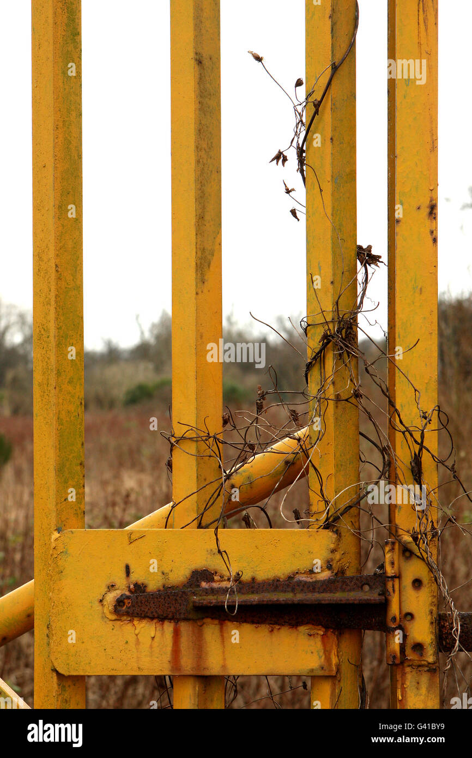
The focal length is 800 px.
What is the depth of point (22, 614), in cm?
89.8
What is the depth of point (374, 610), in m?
0.82
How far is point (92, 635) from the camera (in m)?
0.84
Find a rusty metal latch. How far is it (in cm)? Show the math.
Location: (259, 599)
Edges: (116, 601), (384, 596)
Span in pixels = sqrt((384 - 116)^2 + (601 - 596)^2) = 268 px
Physical span ≈ 28.0 cm
Distance from the camera = focal length * physical span / span in pixels = 800 * 28.0 / 268 = 83.6 cm
